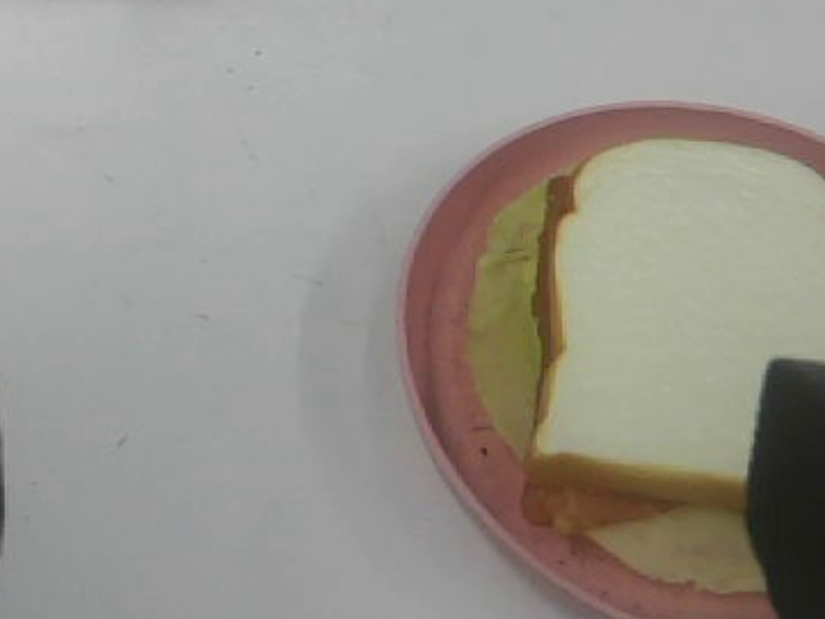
(1) How far are the gripper fingertips from the sandwich at <684, 316> (mm)?
Solution: ~266 millimetres.
(2) How far are the fingers' ends from the pink plate at <444, 307> (mm)?
Solution: ~295 millimetres.
